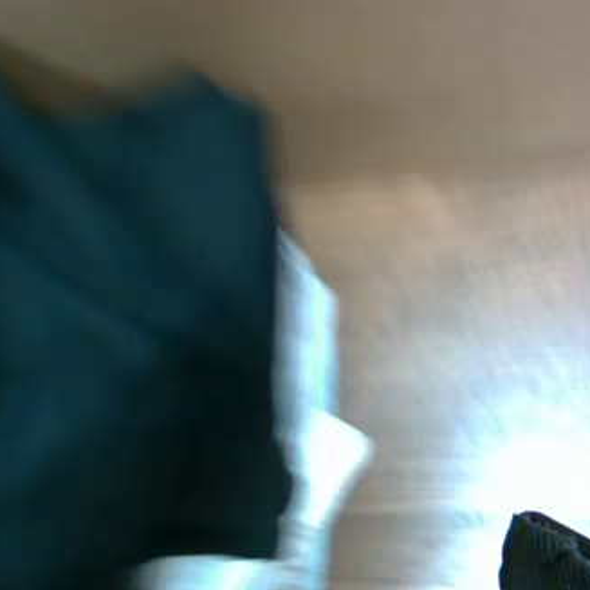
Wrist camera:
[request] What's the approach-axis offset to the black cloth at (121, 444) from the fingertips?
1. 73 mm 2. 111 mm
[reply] 2
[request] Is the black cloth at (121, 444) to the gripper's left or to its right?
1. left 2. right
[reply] 1
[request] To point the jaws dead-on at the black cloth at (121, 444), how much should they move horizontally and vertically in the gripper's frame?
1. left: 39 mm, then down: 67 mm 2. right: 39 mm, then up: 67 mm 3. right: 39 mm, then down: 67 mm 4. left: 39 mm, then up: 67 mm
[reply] 1
